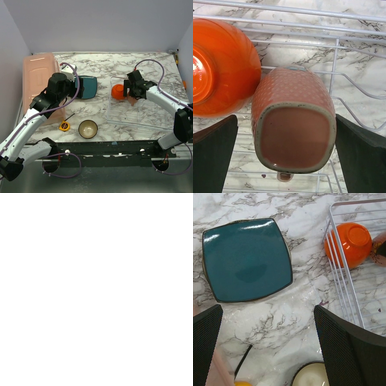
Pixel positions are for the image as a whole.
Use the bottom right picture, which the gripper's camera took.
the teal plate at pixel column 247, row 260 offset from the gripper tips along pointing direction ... 21.0 centimetres.
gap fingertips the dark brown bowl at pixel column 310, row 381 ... 30.3 centimetres.
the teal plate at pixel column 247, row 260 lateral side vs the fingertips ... Left.
